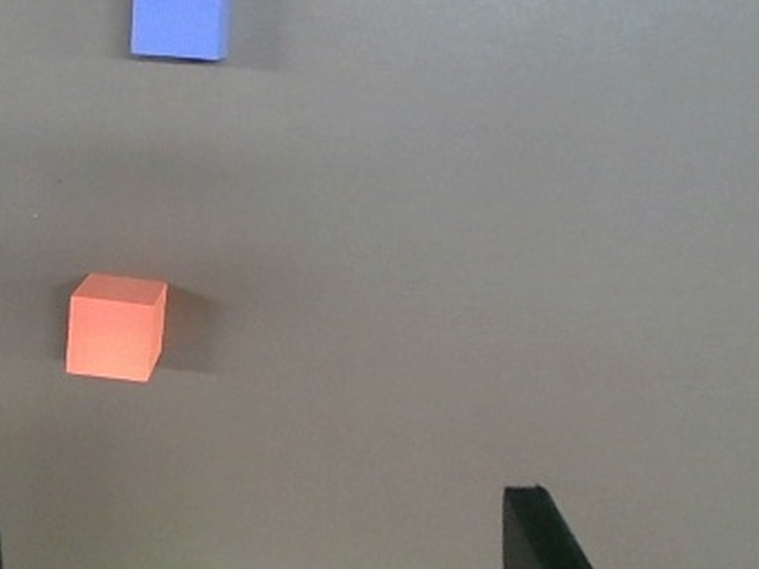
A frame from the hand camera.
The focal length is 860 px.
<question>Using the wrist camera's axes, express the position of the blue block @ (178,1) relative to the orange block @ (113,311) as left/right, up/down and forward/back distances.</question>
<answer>right 5.4 cm, then up 21.7 cm, then back 4.6 cm</answer>
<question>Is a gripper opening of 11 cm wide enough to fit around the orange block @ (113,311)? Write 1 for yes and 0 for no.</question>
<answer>1</answer>
